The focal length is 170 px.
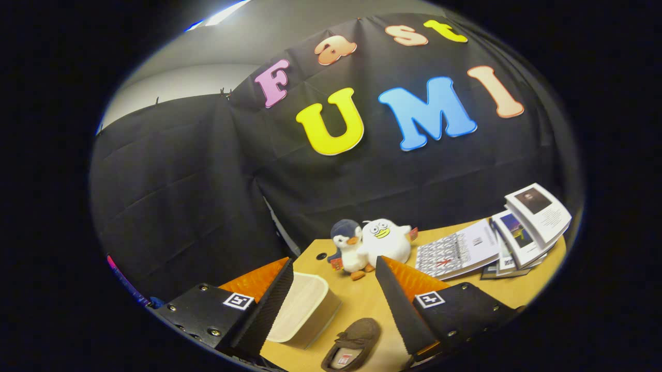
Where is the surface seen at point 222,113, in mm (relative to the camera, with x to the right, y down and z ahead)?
(-809, -643, 877)

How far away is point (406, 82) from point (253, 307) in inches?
30.61

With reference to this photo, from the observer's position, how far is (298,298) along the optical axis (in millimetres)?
450

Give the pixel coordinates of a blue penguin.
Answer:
(345,248)

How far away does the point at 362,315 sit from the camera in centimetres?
33.8

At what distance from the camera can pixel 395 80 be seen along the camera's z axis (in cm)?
50.2

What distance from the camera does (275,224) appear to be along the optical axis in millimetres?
1124

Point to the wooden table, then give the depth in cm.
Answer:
(362,302), 38.8 cm

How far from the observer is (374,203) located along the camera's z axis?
0.744m

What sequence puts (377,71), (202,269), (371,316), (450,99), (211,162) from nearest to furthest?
(371,316)
(450,99)
(377,71)
(202,269)
(211,162)

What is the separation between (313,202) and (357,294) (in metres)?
0.585

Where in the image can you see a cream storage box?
(305,309)

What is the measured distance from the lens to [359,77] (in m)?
0.555

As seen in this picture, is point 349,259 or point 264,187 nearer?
point 349,259

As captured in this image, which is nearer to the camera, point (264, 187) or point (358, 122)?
point (358, 122)

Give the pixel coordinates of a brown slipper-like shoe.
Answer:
(353,343)

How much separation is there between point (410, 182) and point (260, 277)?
25.71 inches

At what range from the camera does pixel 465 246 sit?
13.16 inches

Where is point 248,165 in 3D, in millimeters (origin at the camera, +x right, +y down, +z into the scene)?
(-587, -213, 1019)

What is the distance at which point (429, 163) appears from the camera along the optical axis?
574mm

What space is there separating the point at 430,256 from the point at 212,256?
3.416 feet
